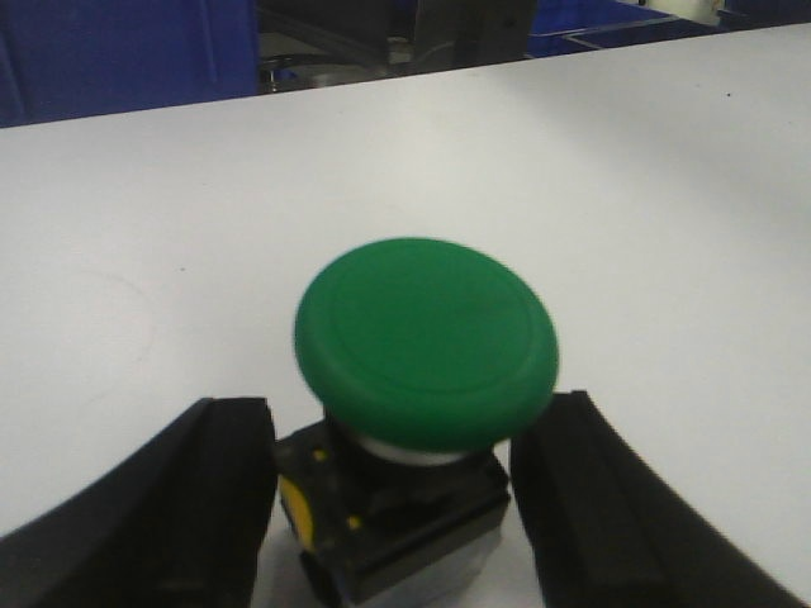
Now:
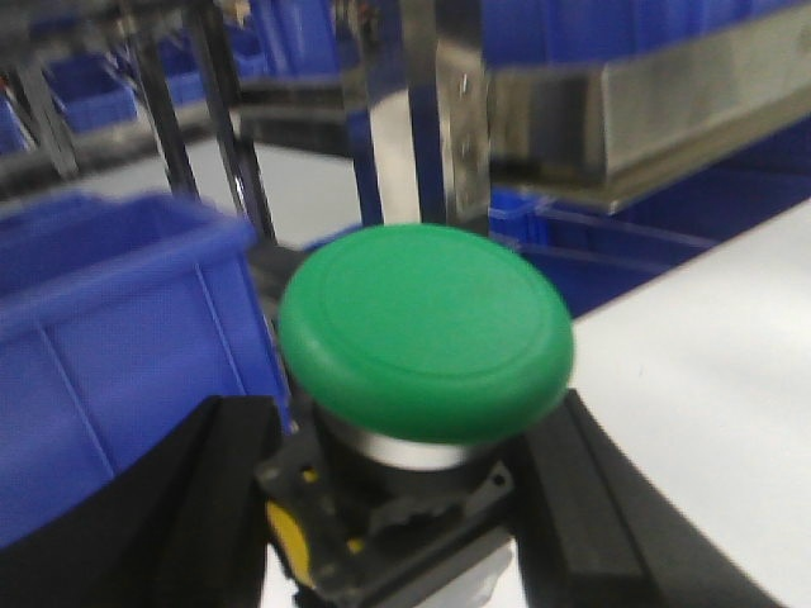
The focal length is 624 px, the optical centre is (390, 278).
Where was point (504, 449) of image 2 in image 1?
on the gripper
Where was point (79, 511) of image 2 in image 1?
on the gripper
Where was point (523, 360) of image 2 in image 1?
moved
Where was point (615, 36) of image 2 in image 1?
out of view
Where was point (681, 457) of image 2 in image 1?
[783, 174]
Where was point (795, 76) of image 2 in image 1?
out of view
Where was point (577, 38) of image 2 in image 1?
out of view
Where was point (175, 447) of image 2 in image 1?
on the gripper
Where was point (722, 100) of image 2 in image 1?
out of view
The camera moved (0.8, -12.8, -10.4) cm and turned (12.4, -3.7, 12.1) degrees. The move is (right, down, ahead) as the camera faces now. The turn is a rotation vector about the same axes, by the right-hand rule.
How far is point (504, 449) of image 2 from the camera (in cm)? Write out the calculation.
In image 1: it moves with the camera, so can't triangulate
Estimated depth ≈ 10.0 cm
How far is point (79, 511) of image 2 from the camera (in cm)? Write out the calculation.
In image 1: it moves with the camera, so can't triangulate
Estimated depth ≈ 7.7 cm
